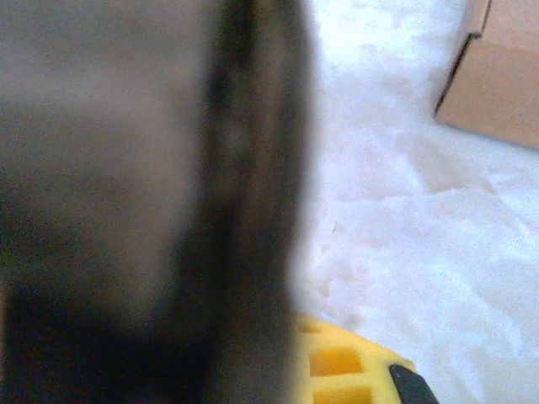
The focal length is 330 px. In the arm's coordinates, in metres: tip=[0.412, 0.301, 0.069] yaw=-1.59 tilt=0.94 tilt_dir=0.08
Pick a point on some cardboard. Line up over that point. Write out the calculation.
Cardboard: at (489, 97)
Where the gripper would land: (290, 347)
Offset right in the image ≈ 0.103 m
Offset up in the image ≈ 0.106 m
Image right, in the arm's axes = (cos(yaw), sin(yaw)) = (cos(-1.59), sin(-1.59)) = (-0.019, -1.000)
Image up, in the arm's axes = (-sin(yaw), cos(yaw)) = (1.000, -0.019)
Move = offset right × image right + offset up × image up = 0.103 × (-0.019, -1.000) + 0.106 × (1.000, -0.019) = (0.104, -0.105) m
Target = tip + move = (0.412, 0.301) + (0.104, -0.105) = (0.516, 0.196) m
Distance to move = √(0.104² + (-0.105)²) = 0.148 m
Already lined up (within 0.02 m)? 0.148 ≥ 0.02, so no
